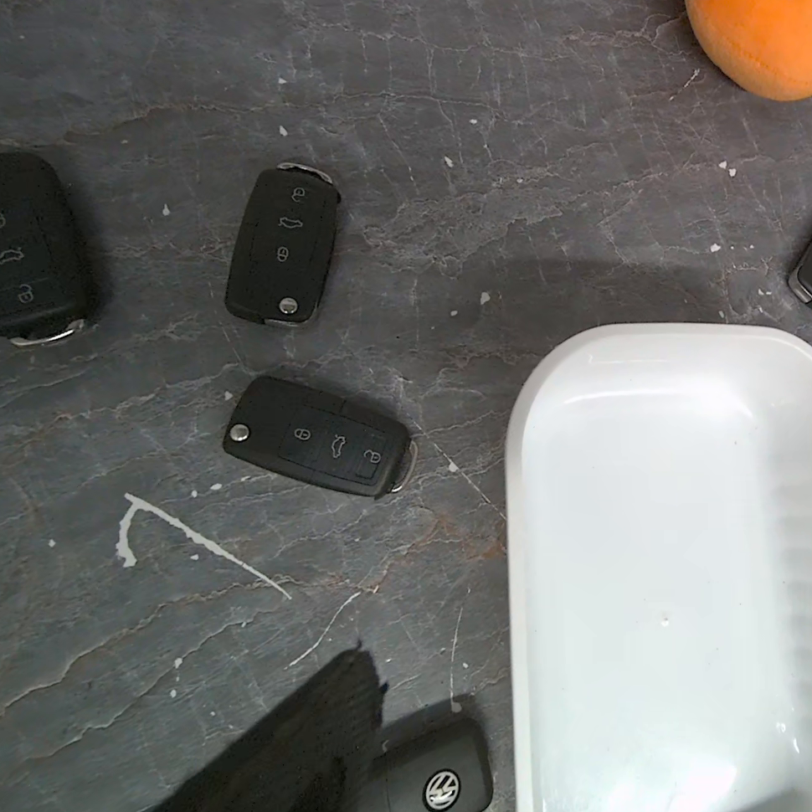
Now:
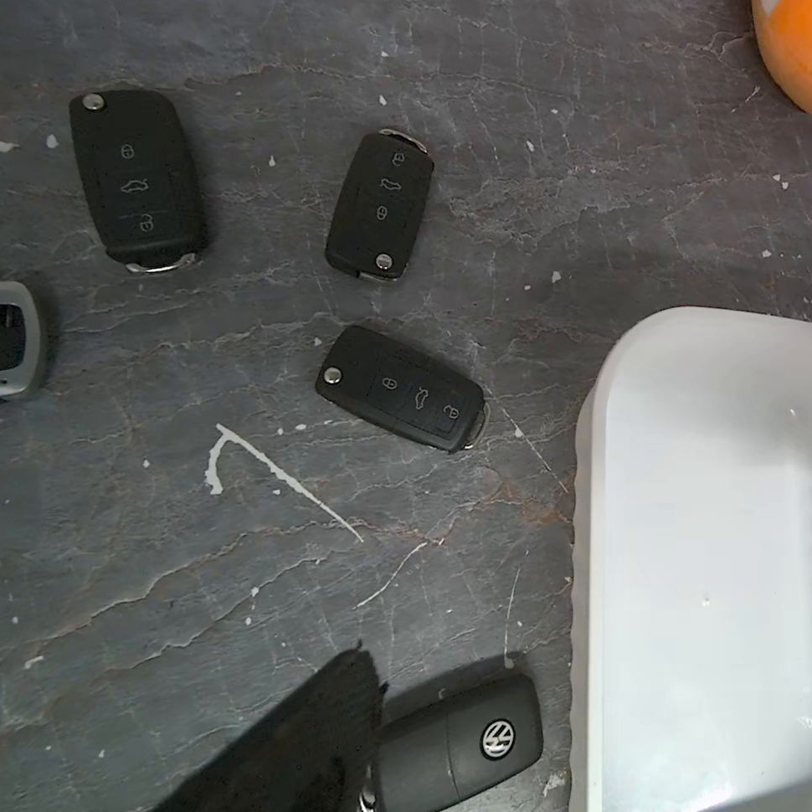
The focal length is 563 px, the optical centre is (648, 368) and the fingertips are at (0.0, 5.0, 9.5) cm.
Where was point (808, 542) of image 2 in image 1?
[773, 548]
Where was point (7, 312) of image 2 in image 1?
out of view
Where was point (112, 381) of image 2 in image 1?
[8, 461]
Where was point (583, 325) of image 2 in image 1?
[518, 346]
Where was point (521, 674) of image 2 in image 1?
[467, 718]
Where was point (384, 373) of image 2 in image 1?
[296, 423]
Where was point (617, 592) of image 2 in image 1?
[553, 625]
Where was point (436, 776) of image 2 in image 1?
out of view
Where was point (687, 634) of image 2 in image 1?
[646, 657]
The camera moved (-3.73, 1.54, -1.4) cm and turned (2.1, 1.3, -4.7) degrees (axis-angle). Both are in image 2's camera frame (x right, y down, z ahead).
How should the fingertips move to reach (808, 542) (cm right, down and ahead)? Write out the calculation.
Same point in image 1: (773, 548)
Lens distortion: small
Without the rotation = (773, 548) rotated by (-2.1, -1.3, 4.7) degrees = (745, 579)
Parallax in x = 745 - 808 = -63 px
Pixels from centre = 745 - 648 = 97 px
Depth = (focal length × move right - pixels from centre × move ahead) / parallax = (563 × (-3.73) - 97 × (-1.4)) / (-63) = (-2099.99 - (-135.8)) / (-63) = -1964.19 / (-63) = 31.2 cm
Right of the camera ≈ 8.8 cm
Down from the camera ≈ 9.0 cm
From the fingertips = (right, down, depth) - fingertips = (8.8, 9.0, 31.2) - (0.0, 5.0, 9.5) = (8.8, 4.0, 21.7) cm
Between the fingers? no
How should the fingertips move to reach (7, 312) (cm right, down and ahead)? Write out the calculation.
Same point in image 1: out of view, so can't triangulate
Estimated depth ≈ 19.9 cm
Right of the camera ≈ -22.8 cm
Down from the camera ≈ -1.8 cm
From the fingertips = (right, down, depth) - fingertips = (-22.8, -1.8, 19.9) - (0.0, 5.0, 9.5) = (-22.8, -6.8, 10.4) cm
Between the fingers? no
